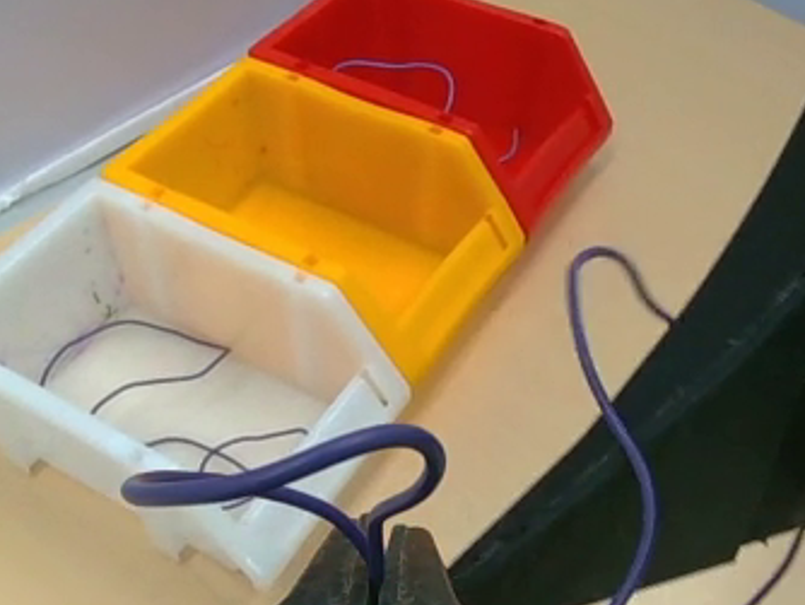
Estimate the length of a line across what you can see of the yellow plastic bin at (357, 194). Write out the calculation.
Actual size ≈ 18.5 cm
Opposite edges: (198, 98), (486, 292)
Apparent size = √((486 − 198)² + (292 − 98)²) = 347 px
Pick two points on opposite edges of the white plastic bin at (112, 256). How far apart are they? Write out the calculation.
Actual size ≈ 14.6 cm
Opposite edges: (40, 461), (285, 265)
Apparent size = √((285 − 40)² + (461 − 265)²) = 314 px
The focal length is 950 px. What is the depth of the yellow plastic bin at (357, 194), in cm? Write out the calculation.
Distance = focal length × actual size ÷ apparent size = 950 × 18.5 ÷ 347 = 50.6 cm
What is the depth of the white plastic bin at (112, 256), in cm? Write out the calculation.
Distance = focal length × actual size ÷ apparent size = 950 × 14.6 ÷ 314 = 44.2 cm
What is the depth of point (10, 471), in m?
0.451
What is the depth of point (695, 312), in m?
0.142
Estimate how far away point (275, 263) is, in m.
0.425
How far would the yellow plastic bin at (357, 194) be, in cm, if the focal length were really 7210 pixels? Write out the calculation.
Distance = focal length × actual size ÷ apparent size = 7210 × 18.5 ÷ 347 = 384.4 cm
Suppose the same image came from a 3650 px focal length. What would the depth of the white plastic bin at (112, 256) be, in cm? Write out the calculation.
Distance = focal length × actual size ÷ apparent size = 3650 × 14.6 ÷ 314 = 169.7 cm
